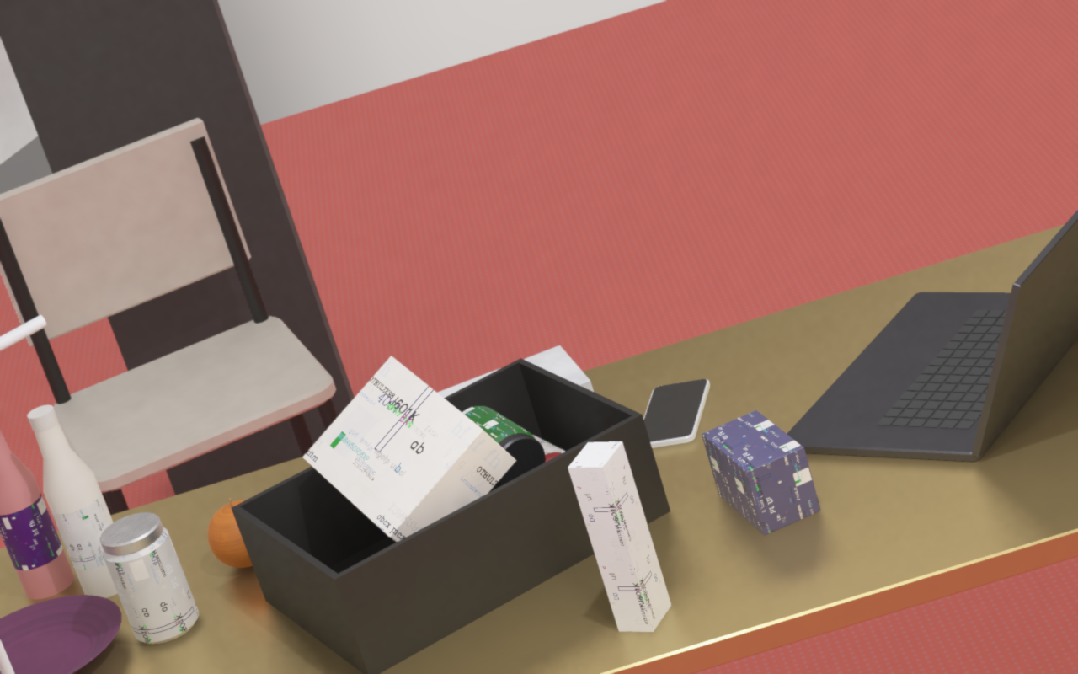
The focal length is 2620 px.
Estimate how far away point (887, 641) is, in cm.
405.6
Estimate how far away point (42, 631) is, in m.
2.95
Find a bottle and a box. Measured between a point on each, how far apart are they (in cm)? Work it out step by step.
Bottle: pixel (73, 503), depth ≈ 294.9 cm
Box: pixel (761, 472), depth ≈ 267.9 cm
Difference across the image ≈ 75.4 cm
Depth difference = 294.9 − 267.9 = 27.0 cm
Straight-line distance = √(difference across the image² + depth difference²) = √(75.4² + 27.0²) = 80.1 cm
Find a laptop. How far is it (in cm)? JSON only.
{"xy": [951, 366], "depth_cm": 290.3}
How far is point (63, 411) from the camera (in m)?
4.60
